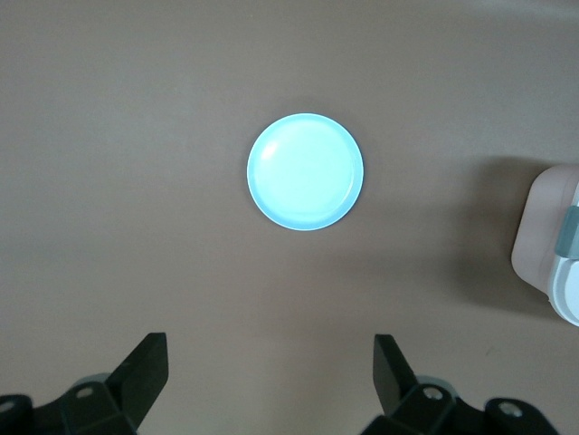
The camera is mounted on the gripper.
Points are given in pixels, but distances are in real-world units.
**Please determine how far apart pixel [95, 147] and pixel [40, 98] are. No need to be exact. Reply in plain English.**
The segment joining pixel [95, 147] and pixel [40, 98] has a length of 5 inches.

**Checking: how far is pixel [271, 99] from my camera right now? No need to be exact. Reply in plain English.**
The camera sees pixel [271, 99] at a depth of 22 inches.

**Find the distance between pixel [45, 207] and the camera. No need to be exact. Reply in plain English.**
The camera's distance to pixel [45, 207] comes out to 24 inches.

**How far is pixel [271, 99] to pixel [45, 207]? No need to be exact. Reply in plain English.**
The straight-line distance between pixel [271, 99] and pixel [45, 207] is 17 inches.

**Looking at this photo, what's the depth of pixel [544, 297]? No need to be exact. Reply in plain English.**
Relative to the camera, pixel [544, 297] sits at a depth of 24 inches.

